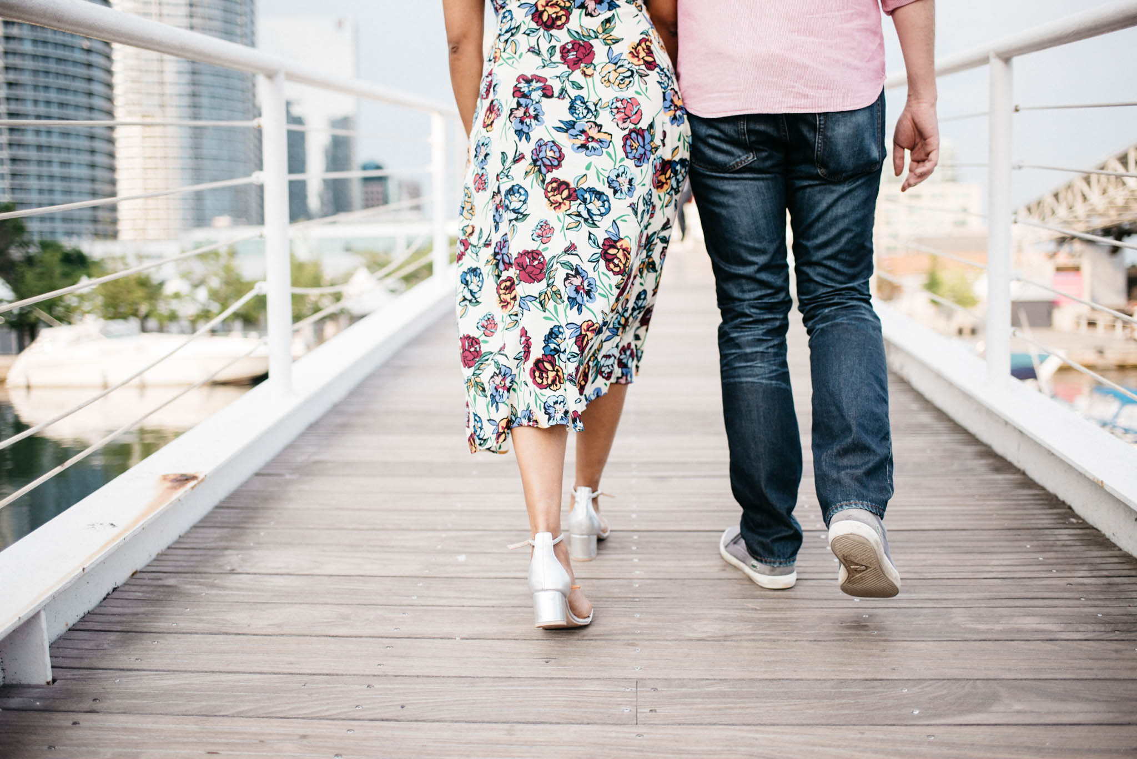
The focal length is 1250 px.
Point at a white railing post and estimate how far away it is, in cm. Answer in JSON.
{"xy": [999, 224], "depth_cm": 340.2}
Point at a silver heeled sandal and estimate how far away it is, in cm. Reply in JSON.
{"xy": [551, 585], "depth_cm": 234.8}
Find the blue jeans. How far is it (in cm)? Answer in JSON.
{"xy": [826, 306], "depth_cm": 249.0}
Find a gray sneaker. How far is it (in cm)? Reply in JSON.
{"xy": [863, 554], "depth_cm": 229.6}
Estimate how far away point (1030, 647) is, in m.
2.311
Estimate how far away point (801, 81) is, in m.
2.359
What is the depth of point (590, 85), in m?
2.368
